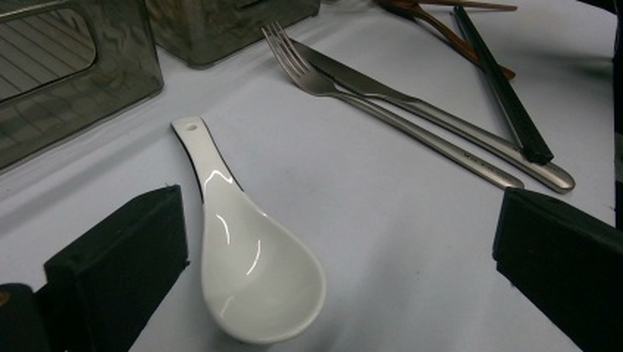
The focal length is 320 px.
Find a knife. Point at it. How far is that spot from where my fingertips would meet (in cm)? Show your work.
Where the fingertips would meet: pixel (338, 197), depth ≈ 11.4 cm
Knife: pixel (550, 175), depth ≈ 19.1 cm
Forward = object depth − fingertip depth = 19.1 − 11.4 = 7.7 cm
Right of the fingertips ≈ 13.4 cm
Down from the fingertips ≈ -0.8 cm
Straight-line distance = √(forward² + right² + down²) = √(7.7² + 13.4² + (-0.8)²) = 15.5 cm
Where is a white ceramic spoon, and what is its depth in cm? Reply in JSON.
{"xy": [262, 275], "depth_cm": 12.3}
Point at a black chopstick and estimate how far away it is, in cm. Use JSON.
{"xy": [535, 150], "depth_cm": 19.3}
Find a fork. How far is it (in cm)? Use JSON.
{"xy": [312, 82], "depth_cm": 22.2}
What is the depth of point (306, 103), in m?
0.211
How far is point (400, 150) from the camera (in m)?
0.195
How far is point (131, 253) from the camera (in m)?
0.063
